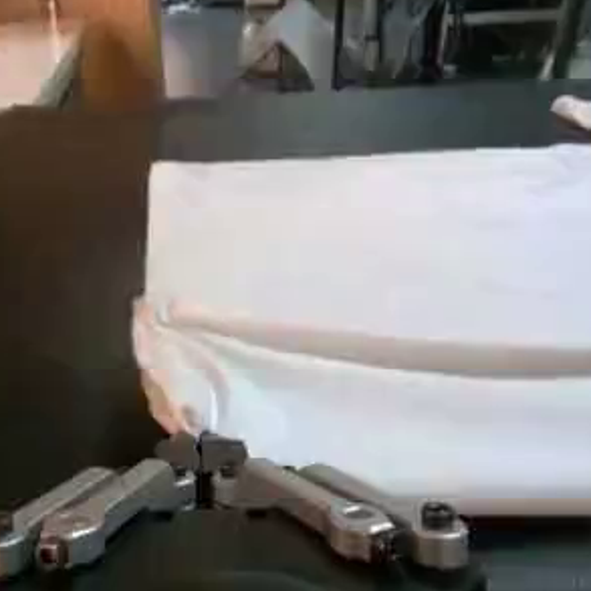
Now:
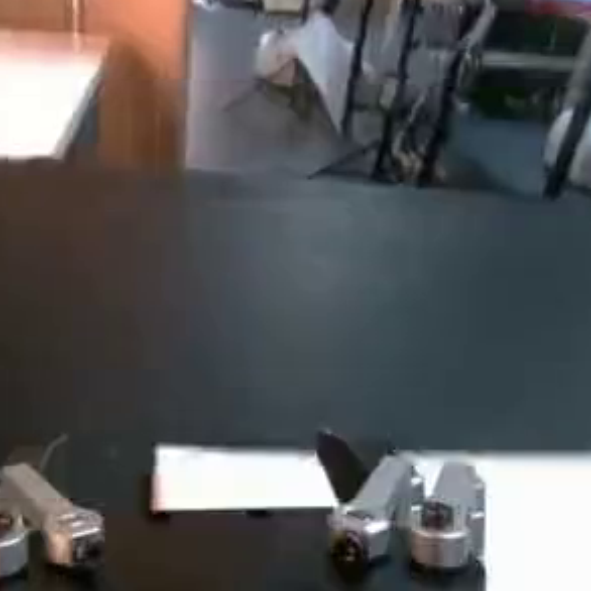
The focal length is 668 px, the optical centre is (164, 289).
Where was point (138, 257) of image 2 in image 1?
[117, 161]
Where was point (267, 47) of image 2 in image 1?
[250, 37]
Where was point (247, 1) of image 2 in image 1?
[227, 0]
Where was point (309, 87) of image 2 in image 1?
[295, 69]
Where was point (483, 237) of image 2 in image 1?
[438, 112]
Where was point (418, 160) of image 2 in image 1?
hidden
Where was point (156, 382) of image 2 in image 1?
[137, 239]
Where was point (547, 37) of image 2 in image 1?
out of view
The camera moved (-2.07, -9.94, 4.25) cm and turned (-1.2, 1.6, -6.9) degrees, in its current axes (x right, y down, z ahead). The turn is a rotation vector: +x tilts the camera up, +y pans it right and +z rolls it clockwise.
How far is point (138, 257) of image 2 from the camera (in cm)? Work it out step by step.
In image 1: (117, 161)
Lens distortion: small
With the camera's turn undone = (117, 161) rotated by (1.2, -1.6, 6.9) degrees = (115, 140)
Parallax in y = 140 − 257 = -117 px
Pixels from centre = 140 − 289 = -149 px
Depth = (focal length × move down − pixels from centre × move ahead) ÷ parallax = (668 × (-9.94) − (-149) × 4.25) ÷ (-117) = (-6639.92 − (-633.25)) ÷ (-117) = -6006.67 ÷ (-117) = 51.3 cm
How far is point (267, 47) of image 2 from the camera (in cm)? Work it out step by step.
In image 1: (250, 37)
Lens distortion: small
With the camera's turn undone = (250, 37) rotated by (1.2, -1.6, 6.9) degrees = (262, 33)
Parallax in y = 33 − 47 = -14 px
Pixels from centre = 33 − 289 = -256 px
Depth = (focal length × move down − pixels from centre × move ahead) ÷ parallax = (668 × (-9.94) − (-256) × 4.25) ÷ (-14) = (-6639.92 − (-1088)) ÷ (-14) = -5551.92 ÷ (-14) = 396.6 cm
